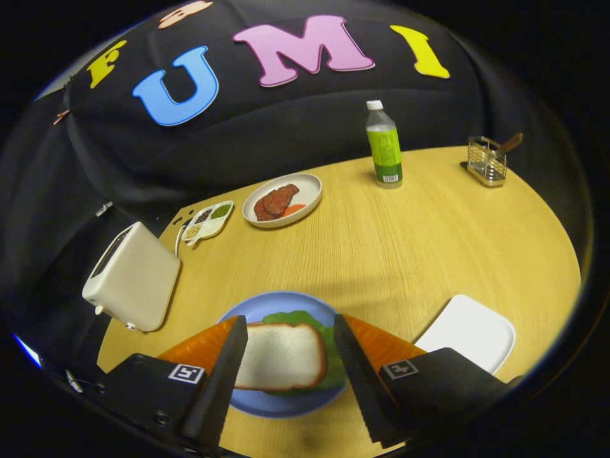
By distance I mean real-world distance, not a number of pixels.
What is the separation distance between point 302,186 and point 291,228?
0.564ft

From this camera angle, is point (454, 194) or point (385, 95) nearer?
point (454, 194)

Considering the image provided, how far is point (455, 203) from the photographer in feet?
1.03

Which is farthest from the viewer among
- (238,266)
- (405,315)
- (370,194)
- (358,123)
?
(358,123)

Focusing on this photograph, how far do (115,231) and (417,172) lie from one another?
1245 millimetres

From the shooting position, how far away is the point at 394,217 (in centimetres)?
34.7

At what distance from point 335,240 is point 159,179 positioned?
2.629 feet

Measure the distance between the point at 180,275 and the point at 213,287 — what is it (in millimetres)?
134

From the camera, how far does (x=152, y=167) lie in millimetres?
660

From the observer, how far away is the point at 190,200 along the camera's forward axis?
0.79 m

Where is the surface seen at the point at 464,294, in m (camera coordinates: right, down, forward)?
(0.201, 0.090, 0.191)

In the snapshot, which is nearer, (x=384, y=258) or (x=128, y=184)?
(x=384, y=258)

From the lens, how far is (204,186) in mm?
740

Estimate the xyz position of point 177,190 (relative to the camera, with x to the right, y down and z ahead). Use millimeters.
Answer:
(-538, -195, 757)

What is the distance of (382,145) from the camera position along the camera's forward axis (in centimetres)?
34.0

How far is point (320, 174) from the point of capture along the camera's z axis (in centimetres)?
58.4

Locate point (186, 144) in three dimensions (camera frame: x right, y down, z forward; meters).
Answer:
(-0.414, -0.352, 0.599)

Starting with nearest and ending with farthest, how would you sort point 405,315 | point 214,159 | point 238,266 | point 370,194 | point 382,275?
point 405,315
point 382,275
point 238,266
point 370,194
point 214,159

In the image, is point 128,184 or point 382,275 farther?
point 128,184

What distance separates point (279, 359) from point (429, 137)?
2.531ft

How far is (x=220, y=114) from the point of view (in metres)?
0.53

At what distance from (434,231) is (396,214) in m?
0.08

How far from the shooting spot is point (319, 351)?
7.09 inches
